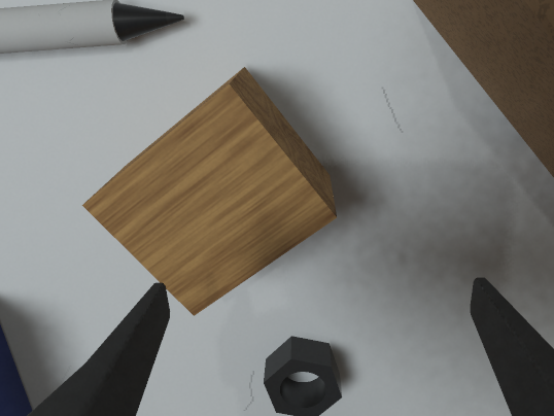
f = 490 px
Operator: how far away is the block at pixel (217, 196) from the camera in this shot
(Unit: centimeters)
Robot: Approximately 12.9 cm
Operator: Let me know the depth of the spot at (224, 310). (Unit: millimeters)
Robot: Approximately 184 mm
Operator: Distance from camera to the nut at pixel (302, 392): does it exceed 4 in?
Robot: Yes
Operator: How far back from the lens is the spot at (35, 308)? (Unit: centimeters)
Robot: Approximately 18.7 cm
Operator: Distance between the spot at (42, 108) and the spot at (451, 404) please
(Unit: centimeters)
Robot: Approximately 18.6 cm
